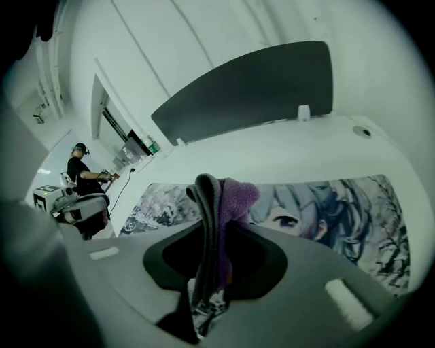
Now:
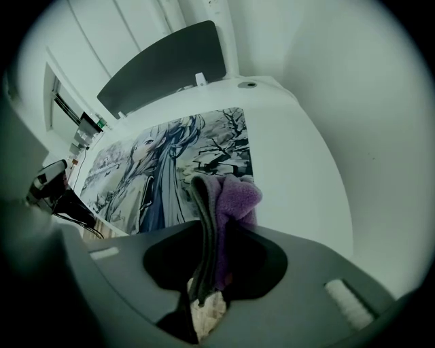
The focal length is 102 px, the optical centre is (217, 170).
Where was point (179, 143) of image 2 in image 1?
[355, 236]
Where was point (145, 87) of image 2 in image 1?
[220, 113]
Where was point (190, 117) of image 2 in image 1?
[343, 184]
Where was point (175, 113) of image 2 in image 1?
[303, 166]
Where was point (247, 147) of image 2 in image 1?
out of view
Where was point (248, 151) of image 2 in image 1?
out of view
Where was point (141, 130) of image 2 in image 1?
hidden
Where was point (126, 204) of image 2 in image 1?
out of view
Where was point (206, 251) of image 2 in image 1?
on the gripper
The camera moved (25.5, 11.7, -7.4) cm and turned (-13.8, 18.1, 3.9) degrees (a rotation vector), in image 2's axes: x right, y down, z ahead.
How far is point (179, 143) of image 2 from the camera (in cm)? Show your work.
Match in image 1: (355, 236)
Lens distortion: too large to triangulate
Depth ≈ 21.0 cm
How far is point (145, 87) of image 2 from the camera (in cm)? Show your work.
Match in image 1: (220, 113)
Lens distortion: too large to triangulate
Depth ≈ 36.7 cm
